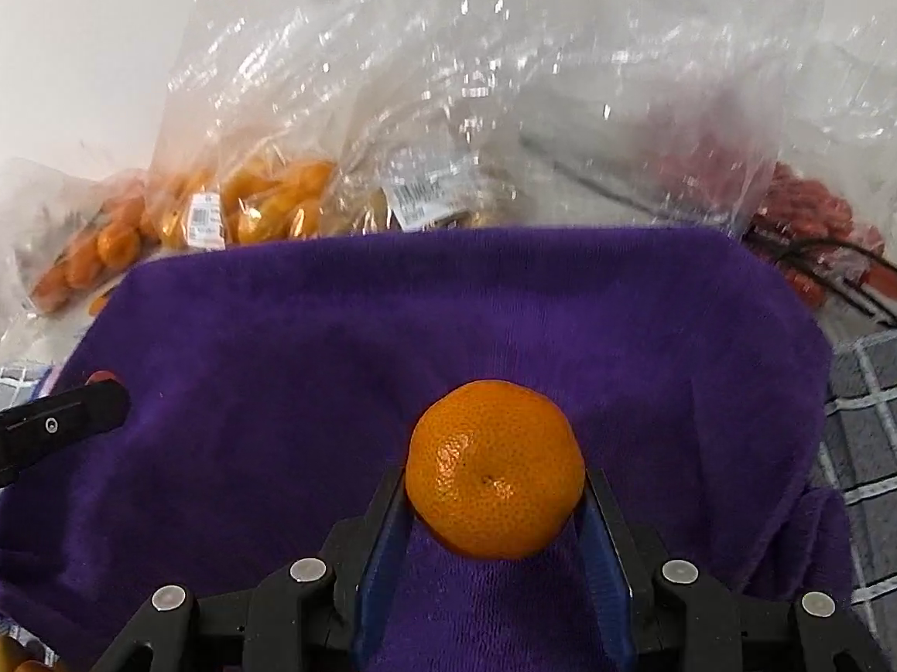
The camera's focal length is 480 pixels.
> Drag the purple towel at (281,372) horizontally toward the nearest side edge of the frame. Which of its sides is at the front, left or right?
left
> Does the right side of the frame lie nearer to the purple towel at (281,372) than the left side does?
no
